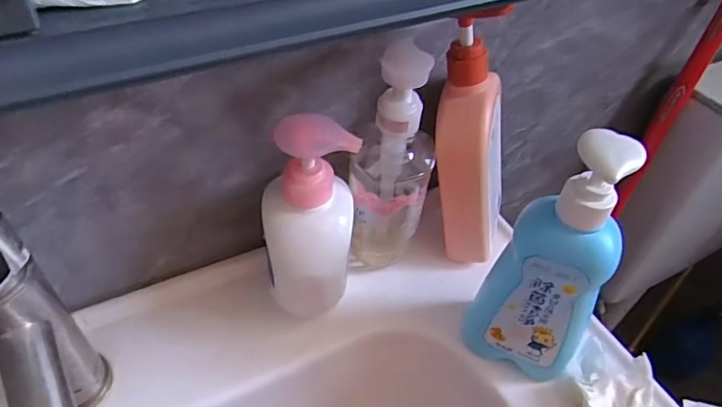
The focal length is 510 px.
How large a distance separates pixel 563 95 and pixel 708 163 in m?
0.24

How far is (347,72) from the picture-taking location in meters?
0.39

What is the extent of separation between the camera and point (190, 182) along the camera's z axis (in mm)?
385

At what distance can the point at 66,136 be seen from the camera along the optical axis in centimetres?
31.1

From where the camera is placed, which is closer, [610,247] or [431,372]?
[610,247]

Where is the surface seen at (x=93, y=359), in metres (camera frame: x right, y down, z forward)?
(-0.192, 0.111, 0.365)

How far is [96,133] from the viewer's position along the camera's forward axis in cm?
32.2

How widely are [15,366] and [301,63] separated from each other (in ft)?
0.83

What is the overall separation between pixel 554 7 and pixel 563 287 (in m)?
0.26

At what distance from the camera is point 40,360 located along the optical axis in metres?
0.28

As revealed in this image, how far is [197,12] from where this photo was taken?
0.21 m

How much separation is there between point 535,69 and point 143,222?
381 millimetres

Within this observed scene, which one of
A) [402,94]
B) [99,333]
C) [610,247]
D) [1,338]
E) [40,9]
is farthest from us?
[99,333]

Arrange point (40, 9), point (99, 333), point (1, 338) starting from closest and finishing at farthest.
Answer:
1. point (40, 9)
2. point (1, 338)
3. point (99, 333)

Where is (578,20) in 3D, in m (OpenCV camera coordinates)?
(0.207, -0.174, 0.484)

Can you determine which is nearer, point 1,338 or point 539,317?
point 1,338

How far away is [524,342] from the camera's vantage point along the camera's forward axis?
38.2 centimetres

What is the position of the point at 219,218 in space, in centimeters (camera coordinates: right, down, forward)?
(-11.9, 1.3, 42.8)

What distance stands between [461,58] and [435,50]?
0.04 metres

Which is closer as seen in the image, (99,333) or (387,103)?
(387,103)

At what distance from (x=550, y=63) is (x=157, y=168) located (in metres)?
0.38

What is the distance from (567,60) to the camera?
1.714 ft

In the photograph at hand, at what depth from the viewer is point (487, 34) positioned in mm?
437
